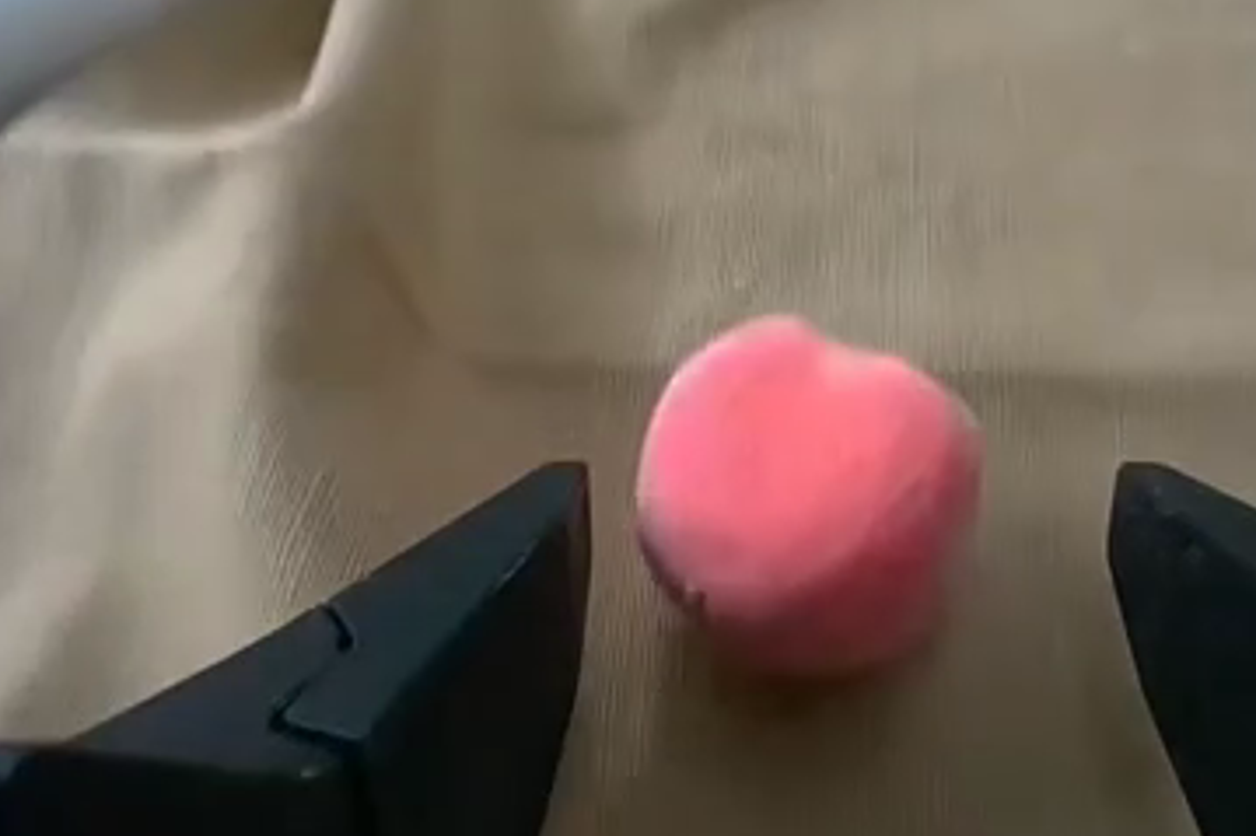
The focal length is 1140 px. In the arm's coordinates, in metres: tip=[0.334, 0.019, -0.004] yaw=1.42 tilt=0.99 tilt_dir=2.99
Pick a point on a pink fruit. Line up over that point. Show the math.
Pink fruit: pixel (806, 498)
Where the gripper would land: (874, 522)
Gap right in the picture ≈ -0.007 m
Gap up in the picture ≈ -0.005 m (measured in the arm's xy plane; from this camera angle, the point appears above the landing spot)
Picture right, in the arm's axes = (cos(yaw), sin(yaw)) = (cos(1.42), sin(1.42)) = (0.150, 0.989)
Picture up, in the arm's axes = (-sin(yaw), cos(yaw)) = (-0.989, 0.150)
Move = gap right × picture right + gap up × picture up = -0.007 × (0.150, 0.989) + (-0.005) × (-0.989, 0.150) = (0.004, -0.008) m
New position = tip + move = (0.334, 0.019) + (0.004, -0.008) = (0.338, 0.011) m
Length of the move = √(0.004² + (-0.008)²) = 0.009 m
Already lined up (within 0.02 m)? 0.009 < 0.02, so yes
